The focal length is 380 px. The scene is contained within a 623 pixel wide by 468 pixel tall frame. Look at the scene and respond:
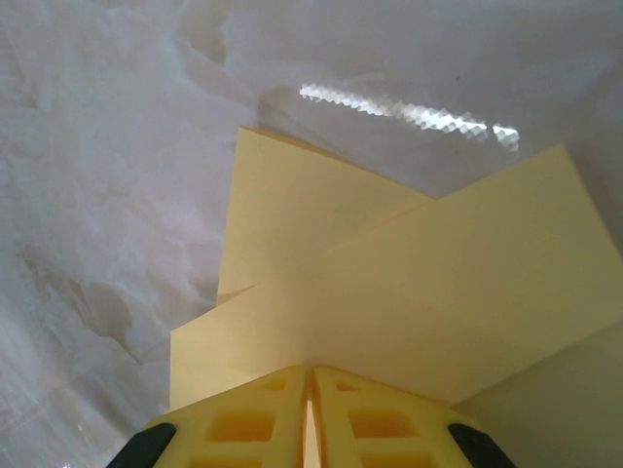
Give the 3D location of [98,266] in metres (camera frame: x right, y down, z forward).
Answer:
(-0.075, 0.010, 0.134)

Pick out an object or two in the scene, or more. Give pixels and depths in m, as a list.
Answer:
- paper (389, 283): 0.073 m

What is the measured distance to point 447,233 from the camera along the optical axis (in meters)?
0.065

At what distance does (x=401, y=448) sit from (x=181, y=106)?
0.084m

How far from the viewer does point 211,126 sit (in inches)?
3.46

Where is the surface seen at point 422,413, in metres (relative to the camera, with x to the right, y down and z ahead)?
(0.019, 0.030, 0.066)

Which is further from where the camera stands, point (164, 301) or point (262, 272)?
point (164, 301)

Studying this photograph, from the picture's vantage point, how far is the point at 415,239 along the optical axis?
0.069m

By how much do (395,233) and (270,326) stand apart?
0.041 m

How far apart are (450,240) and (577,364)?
0.028m

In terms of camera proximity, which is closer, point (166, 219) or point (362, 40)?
point (362, 40)

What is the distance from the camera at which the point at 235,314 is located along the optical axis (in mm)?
99

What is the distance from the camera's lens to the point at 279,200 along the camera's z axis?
83 mm

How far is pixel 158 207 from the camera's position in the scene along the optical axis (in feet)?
0.350

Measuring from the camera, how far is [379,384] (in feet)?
0.256

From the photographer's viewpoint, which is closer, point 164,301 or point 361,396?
point 361,396

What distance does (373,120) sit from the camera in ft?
0.223

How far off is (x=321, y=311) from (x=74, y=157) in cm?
9.7
